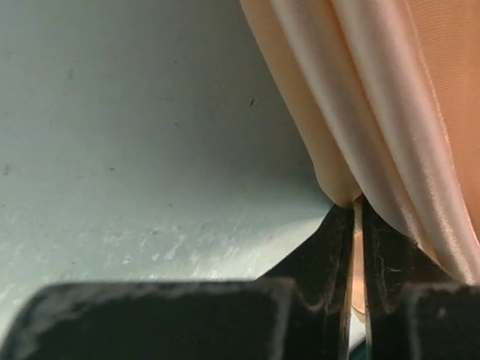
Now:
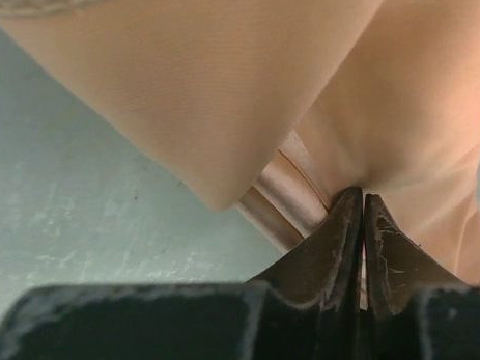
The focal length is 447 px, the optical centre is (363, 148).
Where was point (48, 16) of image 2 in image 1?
out of view
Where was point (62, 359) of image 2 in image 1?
on the gripper
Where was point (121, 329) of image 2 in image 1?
on the gripper
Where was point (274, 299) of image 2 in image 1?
on the gripper
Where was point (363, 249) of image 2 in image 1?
on the gripper
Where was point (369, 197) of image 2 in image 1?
moved
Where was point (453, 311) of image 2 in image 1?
on the gripper
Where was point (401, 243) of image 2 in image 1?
on the gripper
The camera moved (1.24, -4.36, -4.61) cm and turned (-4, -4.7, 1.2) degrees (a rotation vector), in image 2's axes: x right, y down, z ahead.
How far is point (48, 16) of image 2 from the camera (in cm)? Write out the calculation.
In image 1: out of view, so can't triangulate
Estimated depth: about 6.4 cm
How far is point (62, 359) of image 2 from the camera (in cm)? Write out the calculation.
In image 1: it moves with the camera, so can't triangulate
Estimated depth: about 3.0 cm
